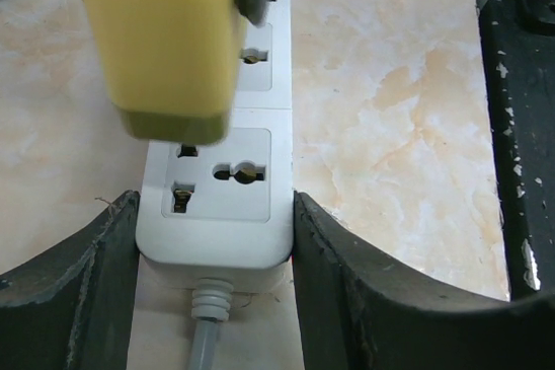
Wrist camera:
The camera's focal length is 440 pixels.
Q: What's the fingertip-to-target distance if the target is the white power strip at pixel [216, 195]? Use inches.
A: 0.5 inches.
